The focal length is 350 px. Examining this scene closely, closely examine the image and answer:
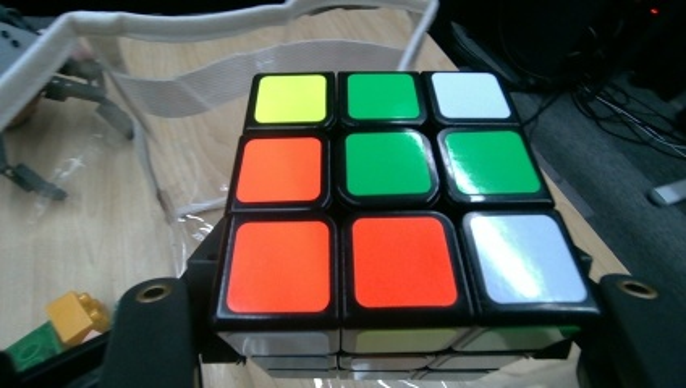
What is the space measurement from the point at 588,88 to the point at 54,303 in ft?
6.042

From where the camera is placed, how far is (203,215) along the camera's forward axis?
0.325m

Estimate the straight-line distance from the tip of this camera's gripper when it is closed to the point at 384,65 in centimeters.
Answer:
15.2

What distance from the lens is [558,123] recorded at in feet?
4.819

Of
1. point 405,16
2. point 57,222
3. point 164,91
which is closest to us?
point 164,91

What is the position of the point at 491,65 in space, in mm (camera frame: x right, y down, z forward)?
(650, -565, 1535)

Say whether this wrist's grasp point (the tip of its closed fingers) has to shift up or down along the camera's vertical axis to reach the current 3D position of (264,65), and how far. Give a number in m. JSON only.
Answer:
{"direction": "up", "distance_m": 0.085}

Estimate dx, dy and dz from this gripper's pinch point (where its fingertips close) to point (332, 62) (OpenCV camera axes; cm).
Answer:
(-1.6, -9.3, 11.8)

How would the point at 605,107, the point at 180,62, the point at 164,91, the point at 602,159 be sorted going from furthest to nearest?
the point at 605,107 → the point at 602,159 → the point at 180,62 → the point at 164,91

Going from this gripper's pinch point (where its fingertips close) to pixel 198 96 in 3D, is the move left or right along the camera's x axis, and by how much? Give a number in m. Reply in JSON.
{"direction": "left", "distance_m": 0.090}

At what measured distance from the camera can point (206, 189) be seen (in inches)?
13.49

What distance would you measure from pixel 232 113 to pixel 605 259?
1.422ft

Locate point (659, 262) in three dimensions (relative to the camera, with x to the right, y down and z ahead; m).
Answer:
(1.044, 0.225, 1.153)

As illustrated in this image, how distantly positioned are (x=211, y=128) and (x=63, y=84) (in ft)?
0.430

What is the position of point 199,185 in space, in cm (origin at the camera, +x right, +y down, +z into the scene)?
(-14.0, -0.9, 34.5)

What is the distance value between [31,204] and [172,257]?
13.7 centimetres

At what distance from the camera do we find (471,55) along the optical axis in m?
1.550

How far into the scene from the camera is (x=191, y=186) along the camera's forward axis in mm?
343

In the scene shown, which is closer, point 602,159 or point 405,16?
point 405,16

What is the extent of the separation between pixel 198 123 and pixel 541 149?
1361 mm

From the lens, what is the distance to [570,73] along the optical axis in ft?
4.853

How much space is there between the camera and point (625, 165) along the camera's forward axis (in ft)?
4.543

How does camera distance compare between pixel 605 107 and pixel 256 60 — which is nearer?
pixel 256 60

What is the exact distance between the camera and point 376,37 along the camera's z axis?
0.515 meters

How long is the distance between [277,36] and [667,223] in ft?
4.911

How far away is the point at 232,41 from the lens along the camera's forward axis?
18.28 inches

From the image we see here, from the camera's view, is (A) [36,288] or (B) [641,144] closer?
(A) [36,288]
